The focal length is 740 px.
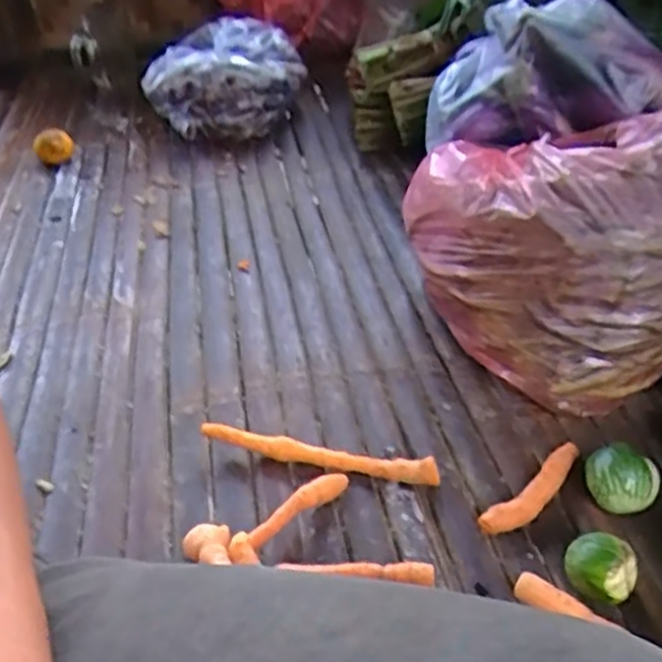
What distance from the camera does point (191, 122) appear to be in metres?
1.021

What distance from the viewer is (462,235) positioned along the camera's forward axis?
1.850 ft

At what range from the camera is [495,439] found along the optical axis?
0.543 meters

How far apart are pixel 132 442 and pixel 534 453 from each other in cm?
30.0

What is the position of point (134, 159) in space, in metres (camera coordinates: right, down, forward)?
(-0.270, -0.235, 1.014)

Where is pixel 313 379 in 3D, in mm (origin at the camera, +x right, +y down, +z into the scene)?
(-15, 40, 619)

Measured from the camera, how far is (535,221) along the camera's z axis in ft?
1.648

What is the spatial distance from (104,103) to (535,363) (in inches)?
35.36

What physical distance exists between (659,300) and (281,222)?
449mm

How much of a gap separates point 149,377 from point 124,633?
0.371m

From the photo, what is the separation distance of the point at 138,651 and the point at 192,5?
1.294 m

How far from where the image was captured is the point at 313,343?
2.156ft

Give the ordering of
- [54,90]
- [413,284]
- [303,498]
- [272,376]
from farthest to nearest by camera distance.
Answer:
[54,90] → [413,284] → [272,376] → [303,498]

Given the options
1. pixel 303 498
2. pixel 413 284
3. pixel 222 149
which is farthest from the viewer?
pixel 222 149

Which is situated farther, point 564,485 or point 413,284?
point 413,284

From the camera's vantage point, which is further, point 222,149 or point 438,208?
point 222,149

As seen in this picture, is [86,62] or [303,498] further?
[86,62]

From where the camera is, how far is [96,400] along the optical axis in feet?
2.022

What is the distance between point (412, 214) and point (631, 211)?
19.2cm

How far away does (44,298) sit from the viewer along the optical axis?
0.753 meters

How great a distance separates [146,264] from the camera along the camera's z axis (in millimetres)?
794

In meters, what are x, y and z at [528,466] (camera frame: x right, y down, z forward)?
(0.137, 0.094, 0.515)

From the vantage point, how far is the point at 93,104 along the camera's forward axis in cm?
118.3
